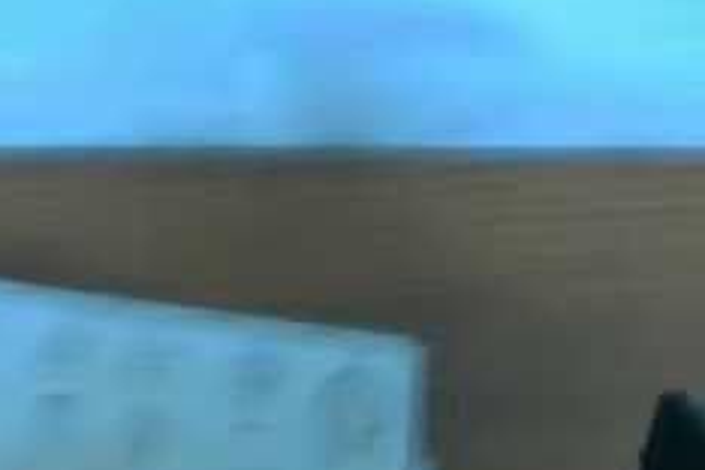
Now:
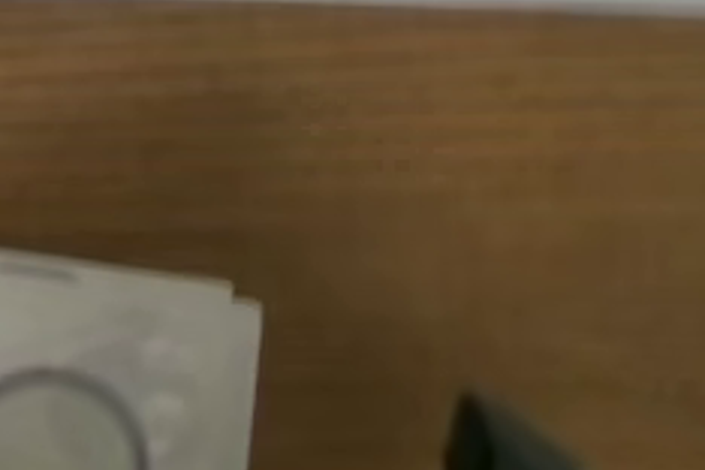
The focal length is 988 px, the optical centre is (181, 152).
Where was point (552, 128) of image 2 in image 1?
[609, 228]
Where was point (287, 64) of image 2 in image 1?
[431, 190]
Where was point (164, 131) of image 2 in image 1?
[354, 237]
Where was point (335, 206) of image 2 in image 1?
[465, 284]
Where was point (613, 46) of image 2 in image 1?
[653, 169]
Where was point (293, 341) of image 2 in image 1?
[442, 368]
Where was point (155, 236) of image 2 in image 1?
[354, 305]
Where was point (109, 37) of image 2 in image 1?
[315, 175]
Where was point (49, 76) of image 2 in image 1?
[279, 203]
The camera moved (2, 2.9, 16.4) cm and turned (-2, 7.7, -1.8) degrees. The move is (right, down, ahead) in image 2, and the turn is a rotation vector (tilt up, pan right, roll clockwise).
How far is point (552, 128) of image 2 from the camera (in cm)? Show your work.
Same point in image 1: (609, 228)
Lens distortion: small
With the camera's turn undone = (609, 228) rotated by (2, -7.7, 1.8) degrees = (456, 201)
Shift in x = 456 - 552 = -96 px
Pixels from centre = 456 - 181 = 275 px
Depth = (focal length * move right - pixels from centre * move ahead) / shift = (988 * 2 - 275 * 16.4) / (-96) = (1976 - 4510) / (-96) = -2534 / (-96) = 26.4 cm
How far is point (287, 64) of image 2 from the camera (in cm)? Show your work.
Same point in image 1: (431, 190)
Lens distortion: small
With the camera's turn undone = (431, 190) rotated by (2, -7.7, 1.8) degrees = (293, 161)
Shift in y = 161 - 64 = 97 px
Pixels from centre = 161 - 152 = 9 px
Depth = (focal length * move down - pixels from centre * move ahead) / shift = (988 * 2.9 - 9 * 16.4) / 97 = (2865.2 - 147.6) / 97 = 2717.6 / 97 = 28.0 cm
